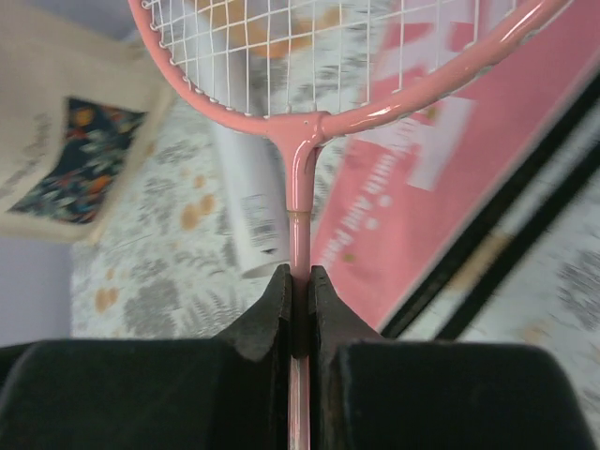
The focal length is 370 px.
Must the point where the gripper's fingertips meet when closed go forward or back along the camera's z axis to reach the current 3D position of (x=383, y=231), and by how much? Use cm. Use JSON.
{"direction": "forward", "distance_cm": 18.0}

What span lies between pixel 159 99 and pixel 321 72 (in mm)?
288

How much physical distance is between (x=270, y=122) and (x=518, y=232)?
252 mm

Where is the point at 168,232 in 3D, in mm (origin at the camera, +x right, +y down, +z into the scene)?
(-206, 6, 558)

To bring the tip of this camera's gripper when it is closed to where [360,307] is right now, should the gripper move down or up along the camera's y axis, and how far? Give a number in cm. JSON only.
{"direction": "down", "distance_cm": 5.1}

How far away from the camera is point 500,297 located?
29.9 centimetres

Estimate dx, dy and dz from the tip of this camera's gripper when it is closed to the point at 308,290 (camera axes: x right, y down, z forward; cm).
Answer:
(0.4, 0.2, -1.8)

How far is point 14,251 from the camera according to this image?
0.703 m

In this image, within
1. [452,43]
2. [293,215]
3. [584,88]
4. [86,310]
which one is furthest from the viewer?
[86,310]

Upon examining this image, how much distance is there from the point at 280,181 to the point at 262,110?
11.1cm

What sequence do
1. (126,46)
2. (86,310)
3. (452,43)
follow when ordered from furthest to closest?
1. (86,310)
2. (126,46)
3. (452,43)

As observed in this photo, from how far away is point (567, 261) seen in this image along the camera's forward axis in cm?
27.5

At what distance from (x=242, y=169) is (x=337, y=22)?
0.197 meters

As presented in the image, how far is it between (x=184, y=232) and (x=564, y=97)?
18.37 inches

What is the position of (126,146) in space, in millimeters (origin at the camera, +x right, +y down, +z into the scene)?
(-282, -131, 580)

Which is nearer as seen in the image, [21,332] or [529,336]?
[529,336]

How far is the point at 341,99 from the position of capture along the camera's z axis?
1.306 feet

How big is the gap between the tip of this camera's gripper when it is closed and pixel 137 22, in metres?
0.126

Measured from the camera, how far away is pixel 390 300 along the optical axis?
0.314 metres

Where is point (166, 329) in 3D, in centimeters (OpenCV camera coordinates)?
(-20.5, 15.0, 54.5)

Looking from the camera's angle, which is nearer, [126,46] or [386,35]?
[386,35]

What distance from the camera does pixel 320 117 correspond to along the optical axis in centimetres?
12.2

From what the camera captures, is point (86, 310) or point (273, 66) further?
point (86, 310)

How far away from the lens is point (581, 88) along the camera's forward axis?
259 millimetres

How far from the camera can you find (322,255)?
1.194ft

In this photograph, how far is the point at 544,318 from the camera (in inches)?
11.07

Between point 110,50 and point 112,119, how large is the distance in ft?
0.316
